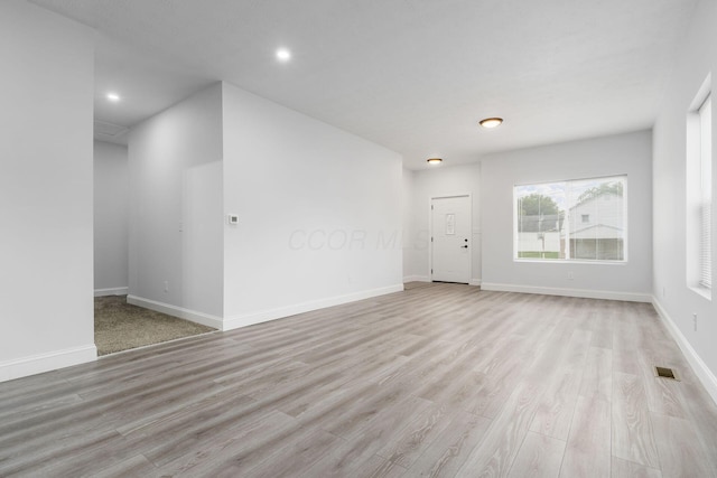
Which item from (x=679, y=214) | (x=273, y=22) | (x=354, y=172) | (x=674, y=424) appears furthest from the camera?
(x=354, y=172)

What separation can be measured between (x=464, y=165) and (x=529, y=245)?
2559 mm

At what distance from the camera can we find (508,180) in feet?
23.5

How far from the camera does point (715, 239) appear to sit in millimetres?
2174

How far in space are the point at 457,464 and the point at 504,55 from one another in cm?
358

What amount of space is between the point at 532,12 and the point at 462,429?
316cm

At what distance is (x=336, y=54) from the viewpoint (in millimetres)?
3457

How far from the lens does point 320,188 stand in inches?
212

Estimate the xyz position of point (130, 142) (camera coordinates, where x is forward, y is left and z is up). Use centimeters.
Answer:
(561, 373, 158)

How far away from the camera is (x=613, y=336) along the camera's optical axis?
3766 millimetres

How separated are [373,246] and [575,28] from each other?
442cm

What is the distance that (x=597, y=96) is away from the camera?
14.6ft

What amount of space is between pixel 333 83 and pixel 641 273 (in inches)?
233

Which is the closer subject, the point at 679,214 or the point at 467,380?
the point at 467,380

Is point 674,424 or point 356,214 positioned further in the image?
point 356,214

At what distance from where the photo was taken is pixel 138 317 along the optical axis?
15.0 feet

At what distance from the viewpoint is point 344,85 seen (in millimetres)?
4164

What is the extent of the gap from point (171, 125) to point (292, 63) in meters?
2.25

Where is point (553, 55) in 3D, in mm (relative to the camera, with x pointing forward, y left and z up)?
(3438, -1961, 1843)

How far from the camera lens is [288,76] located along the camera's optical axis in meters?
3.92

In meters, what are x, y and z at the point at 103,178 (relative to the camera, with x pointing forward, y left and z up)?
(6.67, 4.96, 1.18)

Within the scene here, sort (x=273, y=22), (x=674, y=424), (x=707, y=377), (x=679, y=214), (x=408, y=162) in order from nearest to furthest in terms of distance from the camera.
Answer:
1. (x=674, y=424)
2. (x=707, y=377)
3. (x=273, y=22)
4. (x=679, y=214)
5. (x=408, y=162)

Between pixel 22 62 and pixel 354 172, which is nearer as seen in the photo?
pixel 22 62
